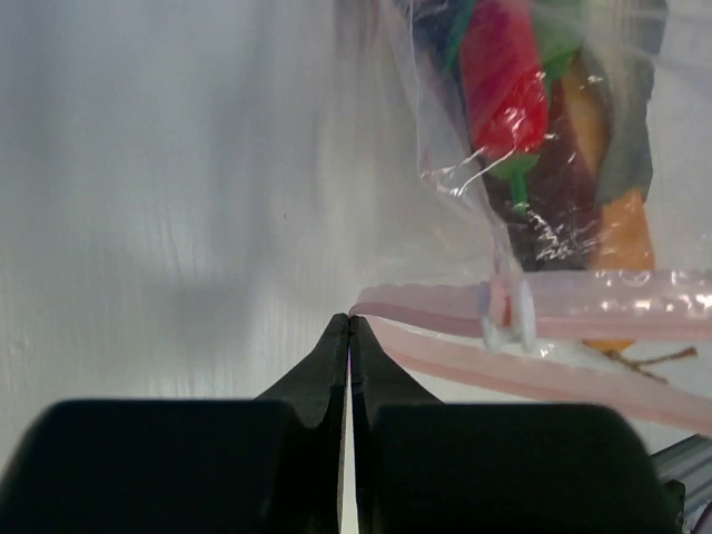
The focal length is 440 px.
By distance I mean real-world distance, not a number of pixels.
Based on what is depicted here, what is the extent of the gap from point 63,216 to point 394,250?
0.153 meters

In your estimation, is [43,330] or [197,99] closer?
[43,330]

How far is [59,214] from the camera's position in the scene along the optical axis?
0.159m

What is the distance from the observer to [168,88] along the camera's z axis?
0.175m

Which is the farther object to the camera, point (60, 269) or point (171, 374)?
point (171, 374)

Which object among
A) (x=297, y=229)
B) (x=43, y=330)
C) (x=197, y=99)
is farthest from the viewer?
(x=297, y=229)

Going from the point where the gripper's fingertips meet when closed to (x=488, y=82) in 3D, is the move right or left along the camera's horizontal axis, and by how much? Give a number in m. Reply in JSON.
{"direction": "right", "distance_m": 0.061}

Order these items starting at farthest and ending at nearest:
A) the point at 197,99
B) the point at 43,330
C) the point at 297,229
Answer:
the point at 297,229
the point at 197,99
the point at 43,330

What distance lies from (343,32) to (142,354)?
0.583ft

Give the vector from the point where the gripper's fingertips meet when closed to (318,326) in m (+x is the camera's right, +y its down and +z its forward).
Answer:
(-0.018, 0.009, 0.070)

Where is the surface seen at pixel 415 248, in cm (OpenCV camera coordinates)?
(3.3, -1.3, 24.8)

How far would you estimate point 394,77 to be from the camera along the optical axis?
232mm

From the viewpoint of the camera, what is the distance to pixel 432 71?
8.42 inches

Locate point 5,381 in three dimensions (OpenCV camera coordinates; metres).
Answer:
(-0.126, 0.039, 0.153)

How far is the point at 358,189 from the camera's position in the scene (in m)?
0.226

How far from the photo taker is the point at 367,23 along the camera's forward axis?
0.729ft

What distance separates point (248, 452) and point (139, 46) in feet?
0.618

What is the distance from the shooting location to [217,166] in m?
0.188

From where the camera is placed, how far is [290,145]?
205mm

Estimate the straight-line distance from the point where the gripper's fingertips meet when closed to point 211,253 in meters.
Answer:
0.078

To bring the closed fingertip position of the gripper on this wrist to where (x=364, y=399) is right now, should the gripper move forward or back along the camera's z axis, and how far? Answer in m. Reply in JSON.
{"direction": "back", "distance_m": 0.071}

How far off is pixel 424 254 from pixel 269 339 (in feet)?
0.335

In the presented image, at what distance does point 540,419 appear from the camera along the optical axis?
33 millimetres

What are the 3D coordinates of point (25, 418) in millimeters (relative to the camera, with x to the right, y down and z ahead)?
(-122, 54, 157)

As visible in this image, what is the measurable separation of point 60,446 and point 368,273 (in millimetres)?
204

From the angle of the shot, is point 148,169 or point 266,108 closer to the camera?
point 148,169

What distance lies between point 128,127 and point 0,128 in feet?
0.131
